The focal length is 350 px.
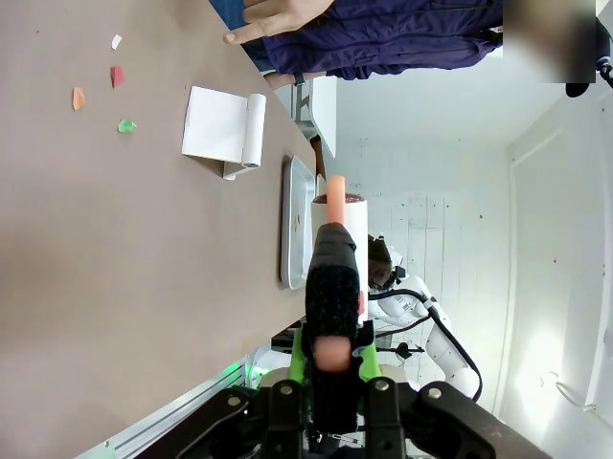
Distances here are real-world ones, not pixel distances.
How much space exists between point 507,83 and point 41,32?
10.183ft

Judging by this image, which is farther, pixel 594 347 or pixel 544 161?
pixel 544 161

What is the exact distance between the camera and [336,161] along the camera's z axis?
155.84 inches

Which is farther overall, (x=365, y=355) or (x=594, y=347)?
(x=594, y=347)

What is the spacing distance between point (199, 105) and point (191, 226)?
0.557 feet

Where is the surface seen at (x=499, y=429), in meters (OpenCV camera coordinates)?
(0.052, 0.053, 0.072)

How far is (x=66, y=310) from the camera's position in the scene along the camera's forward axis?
251mm

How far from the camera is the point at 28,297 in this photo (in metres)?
0.209

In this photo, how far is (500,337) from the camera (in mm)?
3368

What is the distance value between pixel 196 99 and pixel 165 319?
30.0 cm

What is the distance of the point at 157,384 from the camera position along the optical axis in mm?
380

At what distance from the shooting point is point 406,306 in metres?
1.197

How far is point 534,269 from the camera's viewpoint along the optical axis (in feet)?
9.592

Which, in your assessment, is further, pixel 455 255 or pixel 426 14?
pixel 455 255

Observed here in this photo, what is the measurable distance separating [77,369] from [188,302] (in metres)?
0.214

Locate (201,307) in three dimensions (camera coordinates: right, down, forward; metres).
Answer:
(-0.158, 0.110, 0.498)

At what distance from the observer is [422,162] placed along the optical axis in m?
3.703

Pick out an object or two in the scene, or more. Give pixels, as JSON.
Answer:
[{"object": "lint roller", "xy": [356, 225]}]
